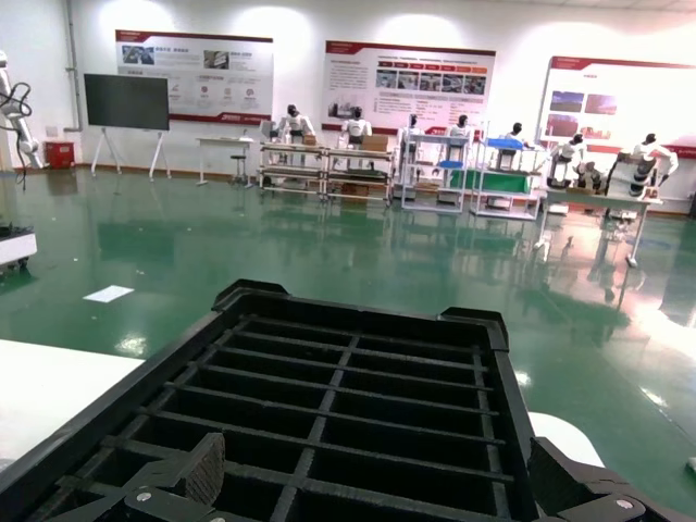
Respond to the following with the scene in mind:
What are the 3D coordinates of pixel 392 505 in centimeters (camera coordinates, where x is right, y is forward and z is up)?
(2.6, 26.5, -15.1)

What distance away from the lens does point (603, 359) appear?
7.799 feet

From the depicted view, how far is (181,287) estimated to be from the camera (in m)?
2.920

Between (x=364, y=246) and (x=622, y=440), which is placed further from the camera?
(x=364, y=246)

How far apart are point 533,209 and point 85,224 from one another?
561.6cm

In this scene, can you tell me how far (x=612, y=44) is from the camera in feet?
18.763

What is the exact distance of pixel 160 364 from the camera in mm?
386

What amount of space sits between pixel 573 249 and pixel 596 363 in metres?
2.812

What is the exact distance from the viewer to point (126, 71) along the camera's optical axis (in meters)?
6.598

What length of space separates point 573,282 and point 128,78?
673.3cm

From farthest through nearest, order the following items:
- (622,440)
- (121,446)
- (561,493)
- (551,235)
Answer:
(551,235)
(622,440)
(121,446)
(561,493)

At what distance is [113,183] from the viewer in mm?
6352

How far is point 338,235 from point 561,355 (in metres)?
2.721

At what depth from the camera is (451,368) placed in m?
0.447

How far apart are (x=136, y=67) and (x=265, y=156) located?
101.19 inches

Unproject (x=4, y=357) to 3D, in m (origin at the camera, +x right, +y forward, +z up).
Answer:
(-0.514, 0.627, -0.139)

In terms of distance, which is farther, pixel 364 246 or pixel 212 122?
pixel 212 122

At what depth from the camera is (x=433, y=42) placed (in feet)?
19.855

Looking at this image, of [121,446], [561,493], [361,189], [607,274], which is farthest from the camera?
[361,189]

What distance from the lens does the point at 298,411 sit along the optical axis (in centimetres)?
36.8

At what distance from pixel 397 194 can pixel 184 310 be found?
4.363 metres

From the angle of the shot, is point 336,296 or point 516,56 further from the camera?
point 516,56

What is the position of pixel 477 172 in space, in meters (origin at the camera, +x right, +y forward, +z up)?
(1.736, 5.787, 1.244)
